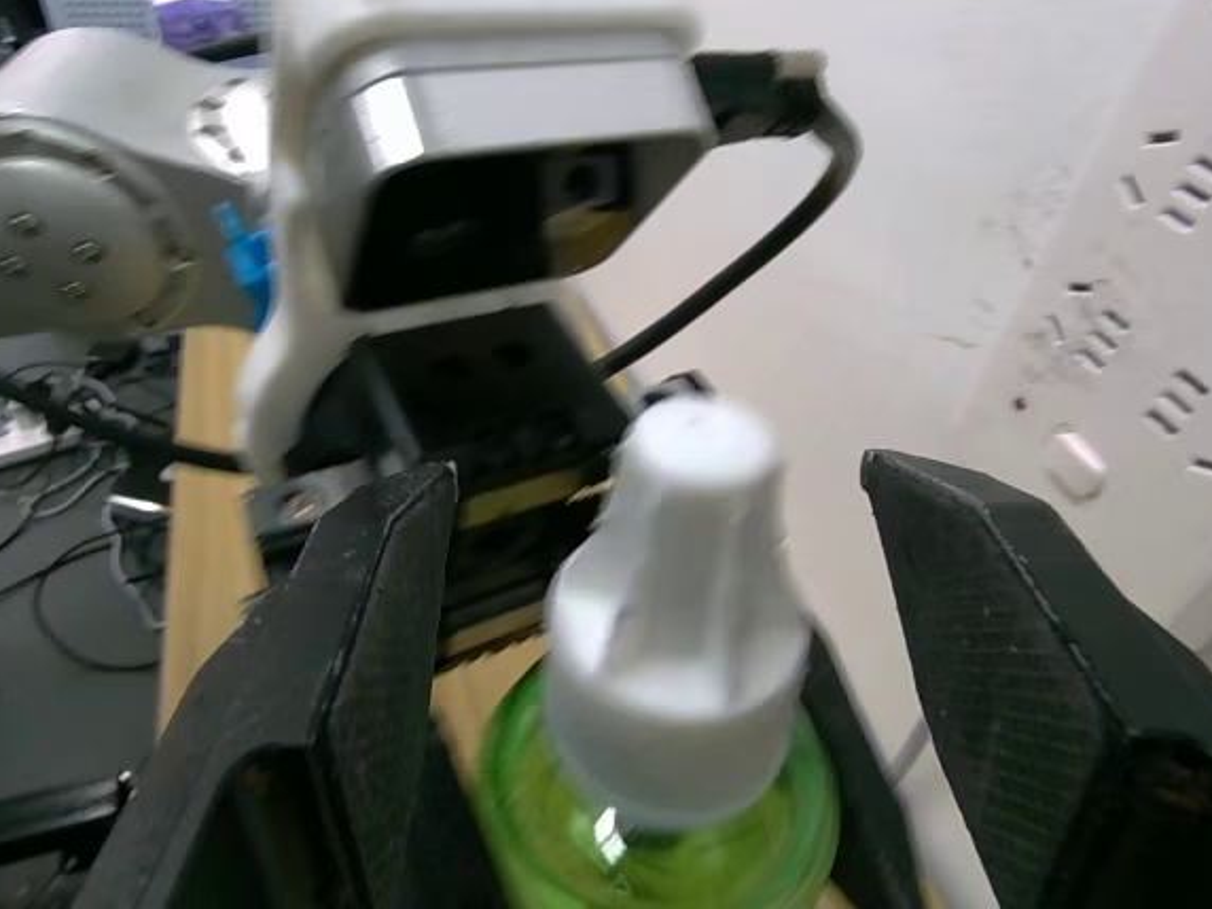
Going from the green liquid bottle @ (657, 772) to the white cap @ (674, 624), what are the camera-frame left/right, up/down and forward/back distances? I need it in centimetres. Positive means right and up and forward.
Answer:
0.2, 1.7, -0.2
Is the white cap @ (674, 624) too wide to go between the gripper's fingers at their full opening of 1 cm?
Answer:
Yes
